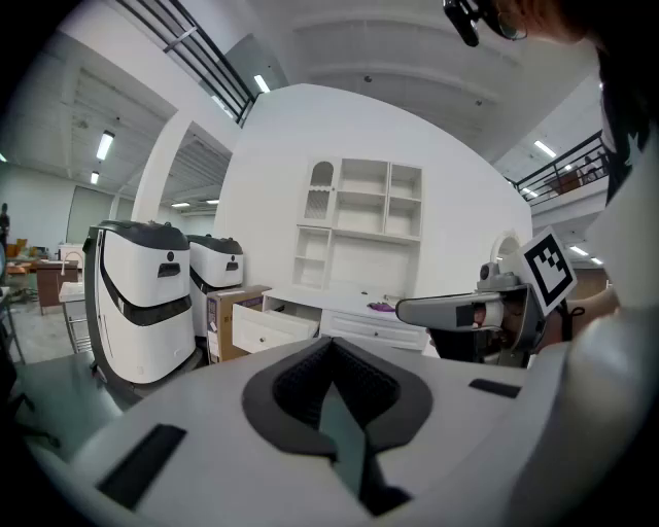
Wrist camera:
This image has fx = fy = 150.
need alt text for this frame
Fisheye view past a black gripper toward a white hutch, with two black-and-white machines on the left and a person on the right.
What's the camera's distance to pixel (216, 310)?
roughly 0.85 m
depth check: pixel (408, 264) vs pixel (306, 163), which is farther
pixel (306, 163)
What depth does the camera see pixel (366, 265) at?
roughly 1.36 m
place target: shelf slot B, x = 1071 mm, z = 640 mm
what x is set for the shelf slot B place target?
The x for shelf slot B is 1071 mm.
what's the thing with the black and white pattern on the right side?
a square fiducial marker
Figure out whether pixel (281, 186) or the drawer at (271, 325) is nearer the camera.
the drawer at (271, 325)
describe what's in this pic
A wide-angle wrist view of a big indoor space with a white cabinet and shelves against a wall, an open drawer, two tall white and black machines, and a person's arm by a second gripper-like device with a marker on it.
